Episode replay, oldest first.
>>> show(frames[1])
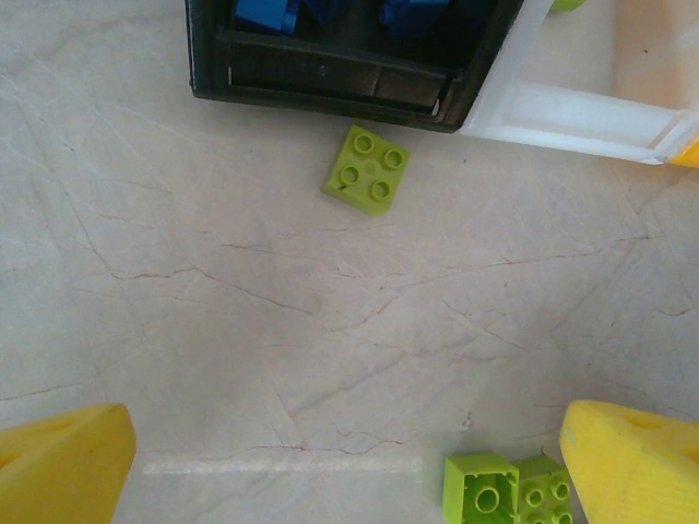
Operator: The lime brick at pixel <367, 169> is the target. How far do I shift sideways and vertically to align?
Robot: Right by 11 mm, then up by 24 mm.
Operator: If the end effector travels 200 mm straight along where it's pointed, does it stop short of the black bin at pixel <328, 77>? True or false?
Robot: False.
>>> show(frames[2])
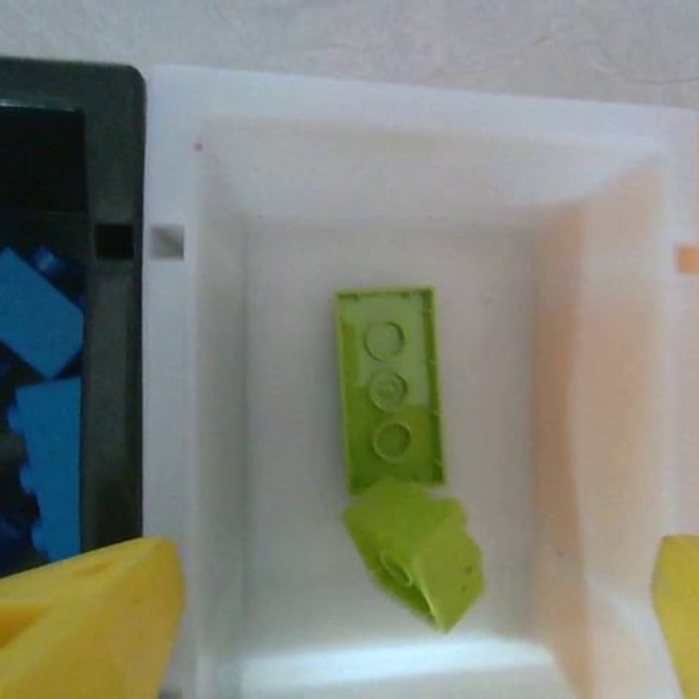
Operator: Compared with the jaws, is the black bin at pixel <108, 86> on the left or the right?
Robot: Left.
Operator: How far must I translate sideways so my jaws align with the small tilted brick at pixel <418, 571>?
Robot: Right by 1 mm.
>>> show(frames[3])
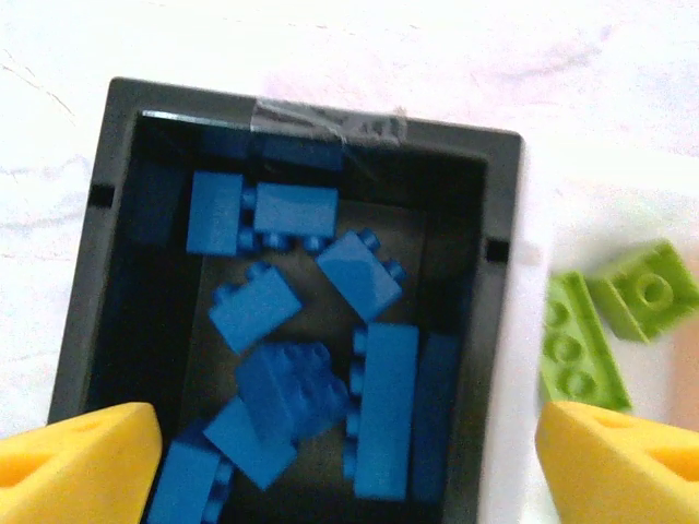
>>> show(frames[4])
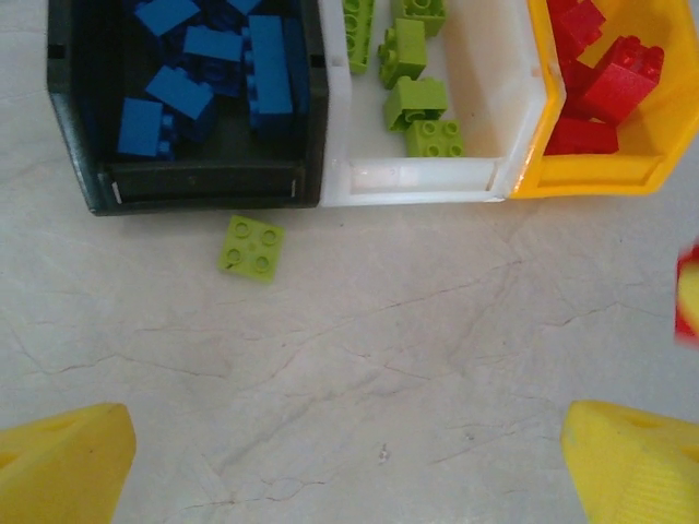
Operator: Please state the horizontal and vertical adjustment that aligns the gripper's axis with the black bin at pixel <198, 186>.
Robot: Left by 77 mm, then up by 10 mm.
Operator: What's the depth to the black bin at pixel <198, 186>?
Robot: ~225 mm.
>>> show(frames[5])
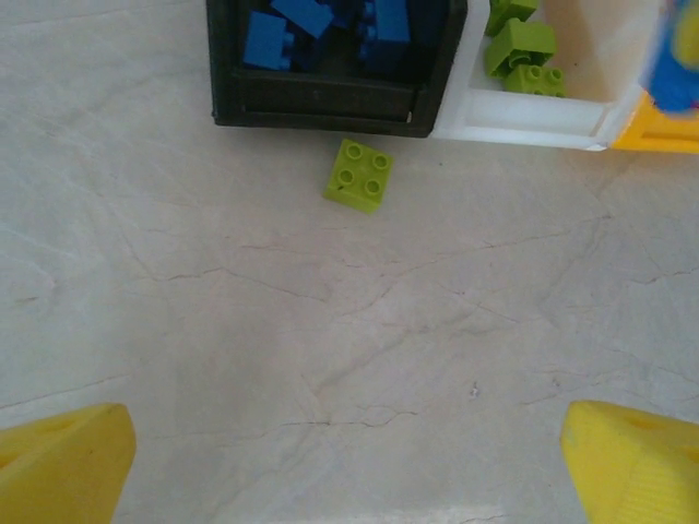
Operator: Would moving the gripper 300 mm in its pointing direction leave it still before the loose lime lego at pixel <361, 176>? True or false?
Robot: False.
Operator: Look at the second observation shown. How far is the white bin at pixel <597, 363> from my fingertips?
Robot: ~89 mm.
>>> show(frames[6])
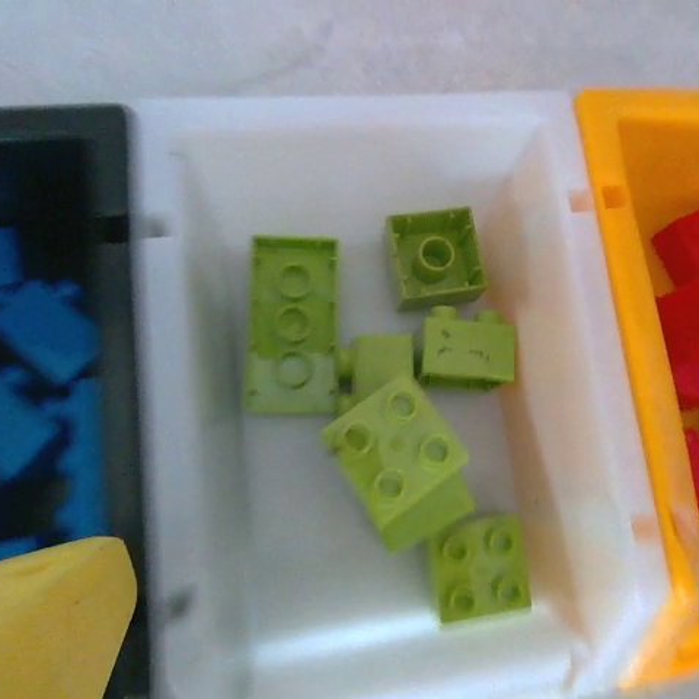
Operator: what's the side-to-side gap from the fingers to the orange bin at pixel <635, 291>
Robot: Right by 59 mm.
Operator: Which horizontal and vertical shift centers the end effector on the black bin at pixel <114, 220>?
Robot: Left by 74 mm, then up by 40 mm.
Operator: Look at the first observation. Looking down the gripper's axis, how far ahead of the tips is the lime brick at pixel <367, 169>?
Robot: ~131 mm.
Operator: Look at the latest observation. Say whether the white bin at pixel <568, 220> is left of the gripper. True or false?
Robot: False.
